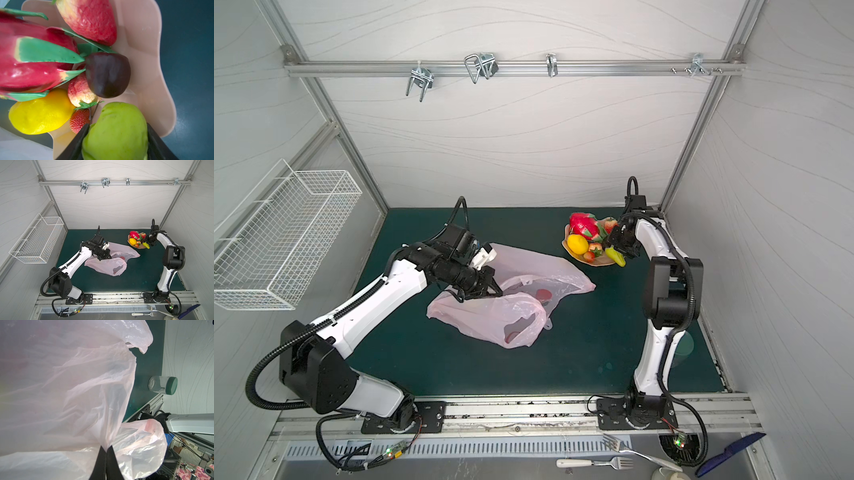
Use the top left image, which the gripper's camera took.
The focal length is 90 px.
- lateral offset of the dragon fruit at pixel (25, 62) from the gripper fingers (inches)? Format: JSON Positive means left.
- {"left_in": 3.2}
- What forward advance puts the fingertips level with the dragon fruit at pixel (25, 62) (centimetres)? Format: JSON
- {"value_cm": 1.9}
